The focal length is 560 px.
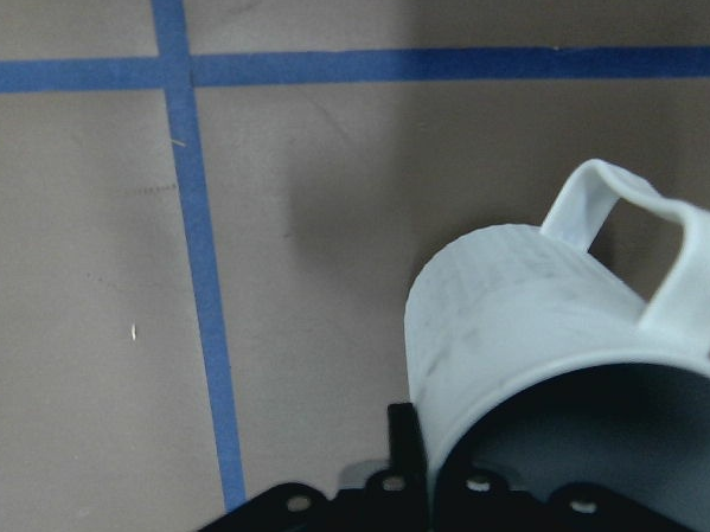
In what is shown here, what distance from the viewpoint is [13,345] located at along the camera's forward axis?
0.719ft

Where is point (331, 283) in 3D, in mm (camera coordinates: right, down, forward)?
(-9, 7, 211)

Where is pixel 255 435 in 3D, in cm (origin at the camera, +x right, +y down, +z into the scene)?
(-4.3, 7.3, 23.9)

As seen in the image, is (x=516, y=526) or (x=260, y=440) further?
(x=260, y=440)

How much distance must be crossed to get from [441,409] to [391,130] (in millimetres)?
98

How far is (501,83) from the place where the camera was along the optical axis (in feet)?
0.60

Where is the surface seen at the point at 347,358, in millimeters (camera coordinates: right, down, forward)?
(-3, 37, 224)

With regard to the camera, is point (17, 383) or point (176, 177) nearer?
point (176, 177)

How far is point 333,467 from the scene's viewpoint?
0.811 ft

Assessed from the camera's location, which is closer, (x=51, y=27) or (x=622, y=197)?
(x=51, y=27)

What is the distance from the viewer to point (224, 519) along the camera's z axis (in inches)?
3.93

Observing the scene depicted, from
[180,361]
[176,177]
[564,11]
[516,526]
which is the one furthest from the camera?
[180,361]

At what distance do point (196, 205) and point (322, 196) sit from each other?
0.148ft

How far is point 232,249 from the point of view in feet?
0.67

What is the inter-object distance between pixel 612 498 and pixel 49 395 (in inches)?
8.42

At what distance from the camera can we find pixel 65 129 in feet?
0.61

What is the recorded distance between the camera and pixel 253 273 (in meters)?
0.21

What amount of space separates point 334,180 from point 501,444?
0.11m

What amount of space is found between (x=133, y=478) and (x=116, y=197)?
128mm

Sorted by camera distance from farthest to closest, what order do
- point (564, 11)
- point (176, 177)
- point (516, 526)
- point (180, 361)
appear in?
point (180, 361) > point (176, 177) > point (564, 11) > point (516, 526)

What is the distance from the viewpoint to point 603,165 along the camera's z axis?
192 mm

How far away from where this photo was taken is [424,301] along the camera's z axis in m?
0.19
